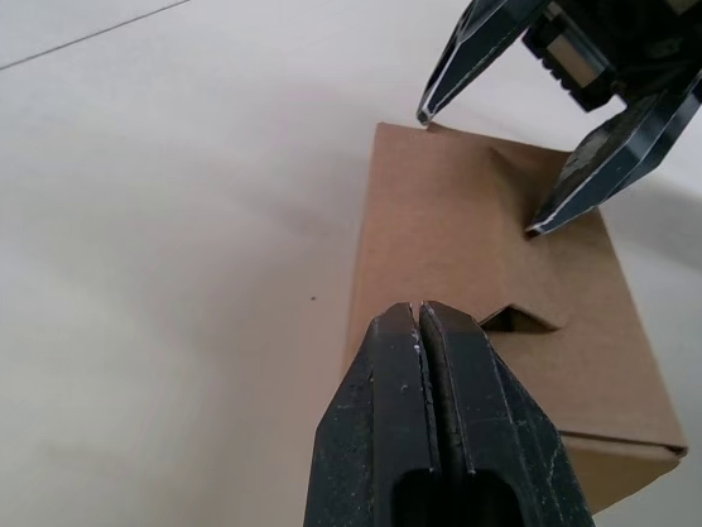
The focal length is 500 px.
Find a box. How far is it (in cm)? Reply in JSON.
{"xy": [453, 197], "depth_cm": 12.8}
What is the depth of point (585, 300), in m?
0.12
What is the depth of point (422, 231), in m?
0.12
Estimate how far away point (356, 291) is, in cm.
10.9
